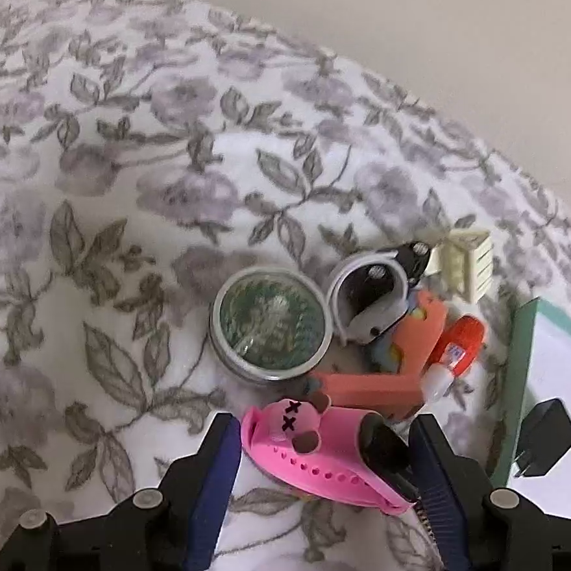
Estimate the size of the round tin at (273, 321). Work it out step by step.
Real span ~ 7.0 cm
Endpoints: (212, 343), (325, 303)
Span in pixels = sqrt((325 - 212)**2 + (343 - 303)**2) = 120 px
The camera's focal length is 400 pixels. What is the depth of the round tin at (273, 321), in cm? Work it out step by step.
Distance = focal length * real span / span in pixels = 400 * 7.0 / 120 = 23.3 cm
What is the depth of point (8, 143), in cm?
23.1
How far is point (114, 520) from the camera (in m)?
0.065
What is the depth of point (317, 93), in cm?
35.6
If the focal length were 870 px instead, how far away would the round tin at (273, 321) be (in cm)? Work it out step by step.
Distance = focal length * real span / span in pixels = 870 * 7.0 / 120 = 50.8 cm
